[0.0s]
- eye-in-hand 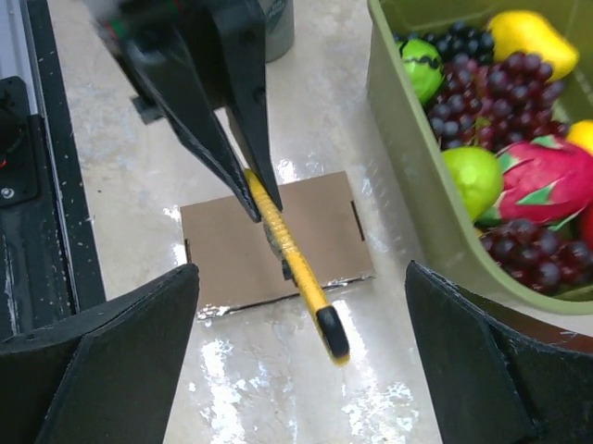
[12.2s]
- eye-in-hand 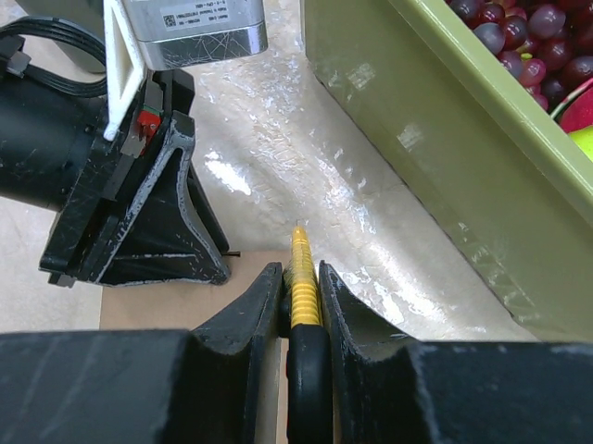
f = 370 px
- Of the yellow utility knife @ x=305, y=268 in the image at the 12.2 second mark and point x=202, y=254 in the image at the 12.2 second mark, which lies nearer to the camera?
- The nearer one is the yellow utility knife @ x=305, y=268 in the image at the 12.2 second mark.
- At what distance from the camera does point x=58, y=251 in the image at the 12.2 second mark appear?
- Looks like 0.156m.
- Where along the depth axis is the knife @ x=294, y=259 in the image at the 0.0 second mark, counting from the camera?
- Somewhere near 0.184m.
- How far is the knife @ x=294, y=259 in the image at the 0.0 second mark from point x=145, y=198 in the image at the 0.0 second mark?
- I'd say 0.350m.
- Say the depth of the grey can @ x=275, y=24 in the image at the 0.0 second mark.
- Roughly 0.472m from the viewpoint.
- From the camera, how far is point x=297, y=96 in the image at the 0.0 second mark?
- That's 0.509m.
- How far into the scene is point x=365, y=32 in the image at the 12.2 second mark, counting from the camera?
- Its depth is about 0.177m.
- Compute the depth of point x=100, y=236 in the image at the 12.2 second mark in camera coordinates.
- About 0.161m.
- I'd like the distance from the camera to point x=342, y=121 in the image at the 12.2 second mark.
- Approximately 0.298m.
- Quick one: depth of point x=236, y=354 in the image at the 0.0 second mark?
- It's about 0.408m away.
